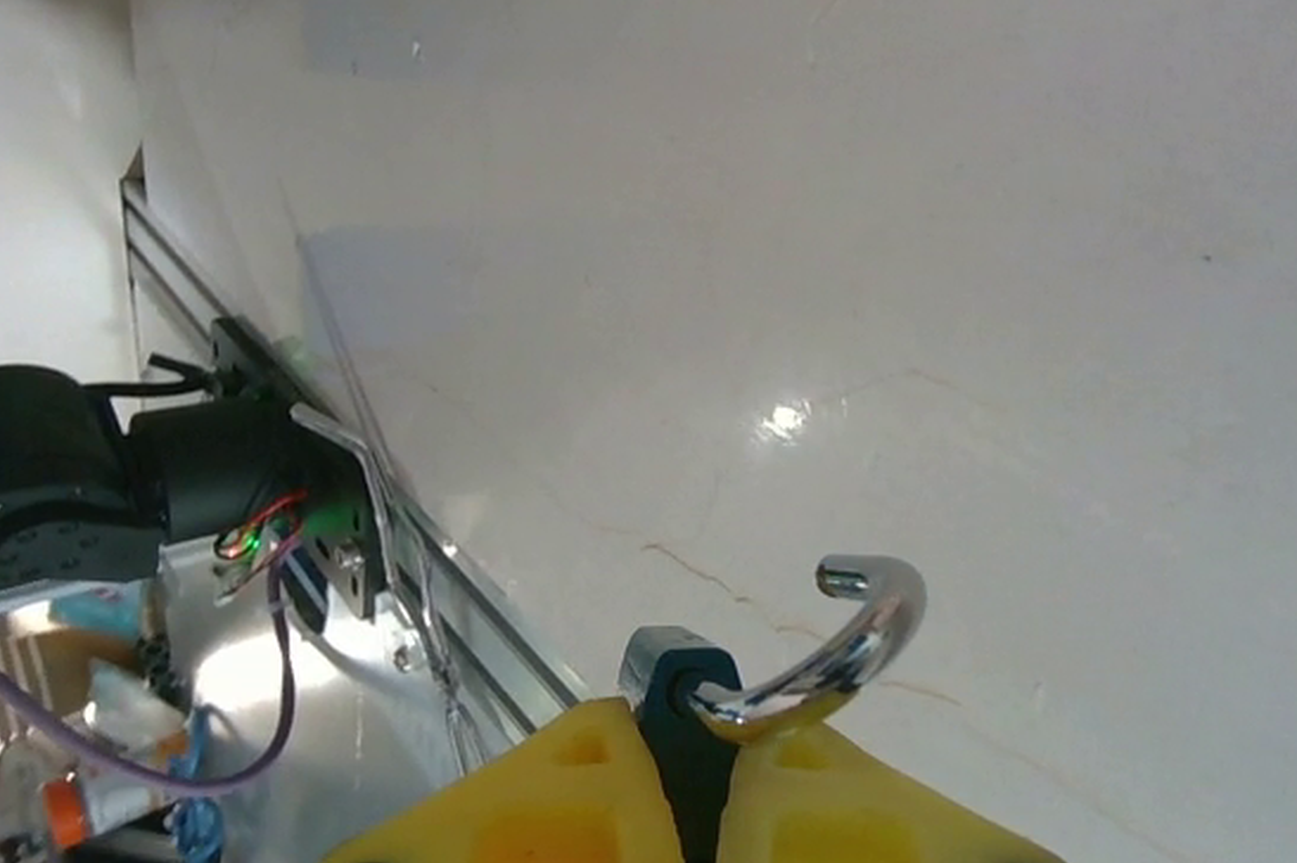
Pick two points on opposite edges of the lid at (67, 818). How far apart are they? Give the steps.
Actual size ≈ 5.1 cm
Edge pixels: (58, 781), (74, 846)
Apparent size = sqrt((74 - 58)^2 + (846 - 781)^2) = 67 px
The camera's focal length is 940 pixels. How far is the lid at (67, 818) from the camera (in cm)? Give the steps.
Distance = focal length * actual size / apparent size = 940 * 5.1 / 67 = 71.6 cm
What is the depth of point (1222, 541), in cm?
14.1
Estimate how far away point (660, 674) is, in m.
0.09
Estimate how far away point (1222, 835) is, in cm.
14.8
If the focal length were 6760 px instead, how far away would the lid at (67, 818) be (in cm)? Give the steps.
Distance = focal length * actual size / apparent size = 6760 * 5.1 / 67 = 514.6 cm
